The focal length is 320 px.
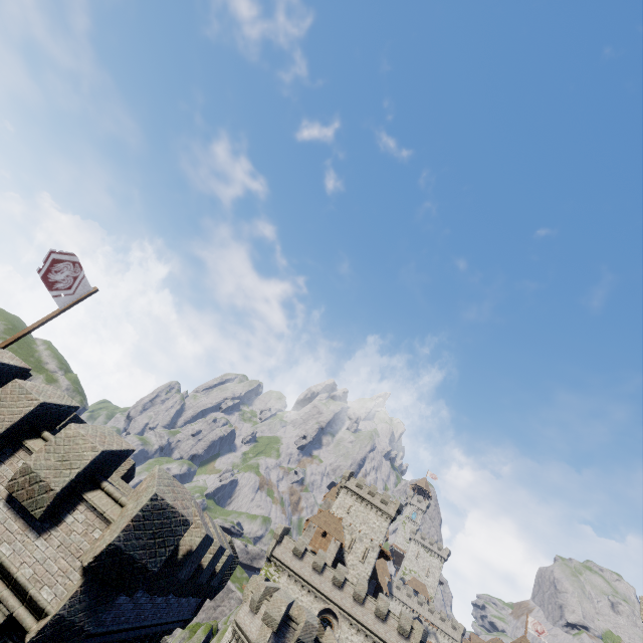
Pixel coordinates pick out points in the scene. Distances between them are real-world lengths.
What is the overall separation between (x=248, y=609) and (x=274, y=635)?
13.6 feet

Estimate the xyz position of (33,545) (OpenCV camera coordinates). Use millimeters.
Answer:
(-6543, 5082, 7309)

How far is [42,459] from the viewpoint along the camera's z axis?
8.02 metres

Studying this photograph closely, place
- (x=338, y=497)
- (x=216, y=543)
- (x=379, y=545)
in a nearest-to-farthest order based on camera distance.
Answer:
(x=216, y=543), (x=379, y=545), (x=338, y=497)

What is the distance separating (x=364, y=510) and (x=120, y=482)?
51434mm

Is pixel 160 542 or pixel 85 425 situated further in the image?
pixel 85 425

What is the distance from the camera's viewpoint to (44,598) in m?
6.73

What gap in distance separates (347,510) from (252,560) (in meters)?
40.3

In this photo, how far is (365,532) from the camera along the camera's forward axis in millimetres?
55594

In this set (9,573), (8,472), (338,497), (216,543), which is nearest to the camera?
(9,573)

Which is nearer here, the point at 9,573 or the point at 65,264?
the point at 9,573

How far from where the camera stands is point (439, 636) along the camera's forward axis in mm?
79125

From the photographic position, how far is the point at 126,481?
18.1 meters

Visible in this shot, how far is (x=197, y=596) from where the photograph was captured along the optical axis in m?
12.5

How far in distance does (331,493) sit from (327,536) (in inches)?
713

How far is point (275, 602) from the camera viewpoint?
2434 cm

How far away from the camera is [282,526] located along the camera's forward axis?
44250 mm

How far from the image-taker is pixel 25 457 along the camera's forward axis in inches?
334

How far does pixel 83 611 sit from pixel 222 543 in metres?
6.13

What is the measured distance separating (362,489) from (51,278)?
60504 mm

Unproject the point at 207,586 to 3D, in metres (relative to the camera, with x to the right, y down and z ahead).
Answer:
(-4.47, 10.38, 12.60)

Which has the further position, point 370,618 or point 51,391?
point 370,618

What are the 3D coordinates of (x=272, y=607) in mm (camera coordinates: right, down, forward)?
(-3659, 21463, 24141)
